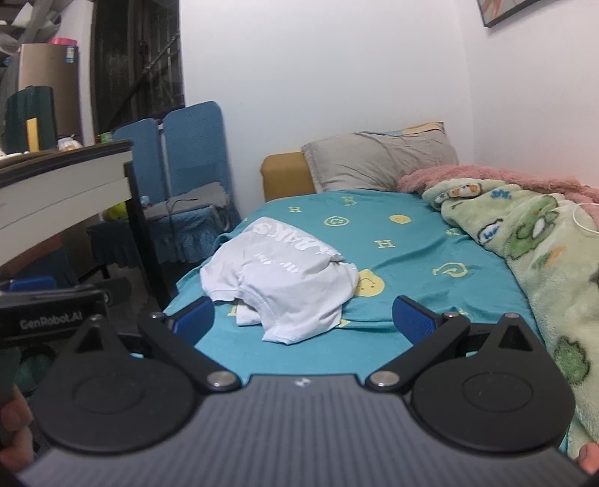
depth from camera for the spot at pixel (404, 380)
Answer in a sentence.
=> In camera coordinates, the spot at pixel (404, 380) has a depth of 2.2 in.
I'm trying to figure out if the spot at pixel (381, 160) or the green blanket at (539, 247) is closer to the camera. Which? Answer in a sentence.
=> Depth-wise, of the spot at pixel (381, 160) and the green blanket at (539, 247), the nearer is the green blanket at (539, 247).
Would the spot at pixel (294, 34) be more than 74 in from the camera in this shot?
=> no
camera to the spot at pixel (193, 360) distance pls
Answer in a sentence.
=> The distance between the lens and the spot at pixel (193, 360) is 2.5 in.
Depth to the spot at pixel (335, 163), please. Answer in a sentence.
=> The distance between the camera and the spot at pixel (335, 163) comes out to 45.6 in.
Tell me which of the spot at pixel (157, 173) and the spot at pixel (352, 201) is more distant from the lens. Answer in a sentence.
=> Of the spot at pixel (157, 173) and the spot at pixel (352, 201), the one with the larger depth is the spot at pixel (157, 173).
